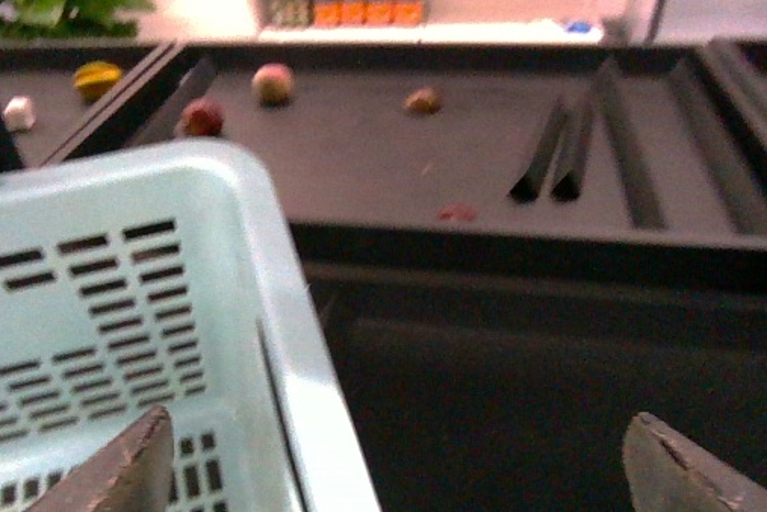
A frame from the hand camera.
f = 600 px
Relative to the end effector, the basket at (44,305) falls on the left.
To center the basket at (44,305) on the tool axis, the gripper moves 0.16 m left and 0.09 m down.
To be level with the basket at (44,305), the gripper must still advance 0.19 m.
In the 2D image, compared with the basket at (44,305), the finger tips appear lower.
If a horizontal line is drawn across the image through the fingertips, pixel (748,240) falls above it.
